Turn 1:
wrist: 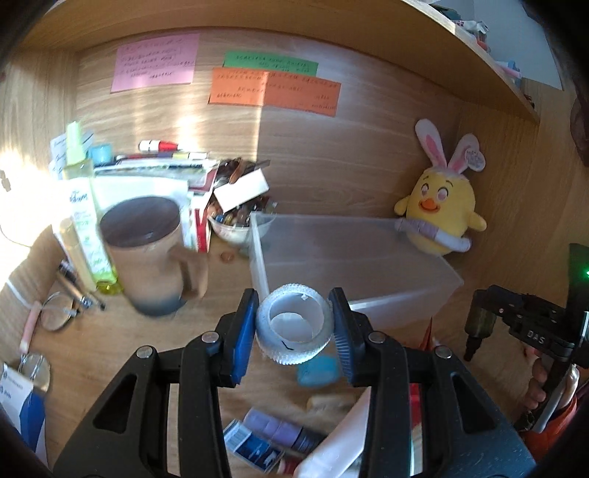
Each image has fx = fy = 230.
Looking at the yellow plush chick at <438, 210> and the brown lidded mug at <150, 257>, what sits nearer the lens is the brown lidded mug.
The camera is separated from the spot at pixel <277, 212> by 42.5 cm.
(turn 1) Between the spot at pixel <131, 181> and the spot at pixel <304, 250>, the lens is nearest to the spot at pixel <131, 181>.
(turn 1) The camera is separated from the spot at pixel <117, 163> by 22.0 cm.
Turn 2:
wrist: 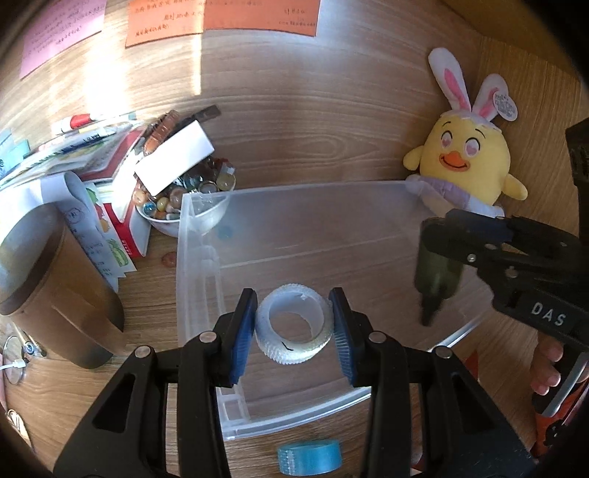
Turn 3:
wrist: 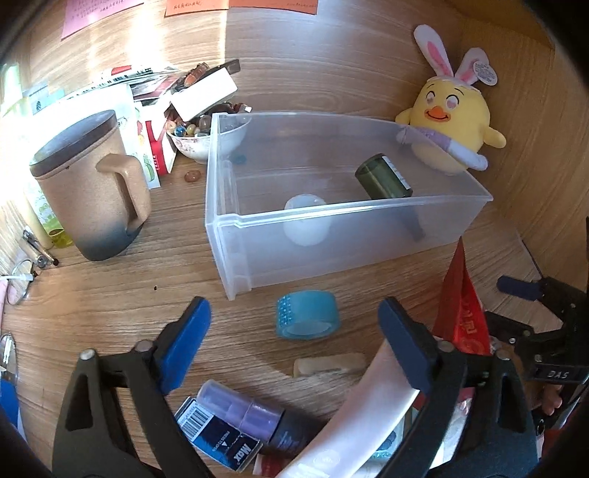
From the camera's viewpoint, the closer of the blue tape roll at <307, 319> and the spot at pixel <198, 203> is the blue tape roll at <307, 319>.
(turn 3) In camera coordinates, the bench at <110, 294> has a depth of 13.8 cm.
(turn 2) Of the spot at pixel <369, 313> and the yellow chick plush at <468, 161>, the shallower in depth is the spot at pixel <369, 313>.
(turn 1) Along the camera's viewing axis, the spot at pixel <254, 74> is 27.8 cm out.
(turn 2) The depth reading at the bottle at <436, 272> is 14.0 cm.
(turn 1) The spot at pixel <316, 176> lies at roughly 40.5 cm from the camera.
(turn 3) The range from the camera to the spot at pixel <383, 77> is 30.1 cm.
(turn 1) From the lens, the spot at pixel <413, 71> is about 29.1 cm away.
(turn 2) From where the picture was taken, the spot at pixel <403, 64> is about 22.0 cm away.
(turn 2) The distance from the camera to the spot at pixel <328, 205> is 20.8 cm.
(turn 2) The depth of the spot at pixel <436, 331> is 17.7 cm.
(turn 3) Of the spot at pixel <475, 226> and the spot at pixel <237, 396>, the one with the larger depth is the spot at pixel <475, 226>.
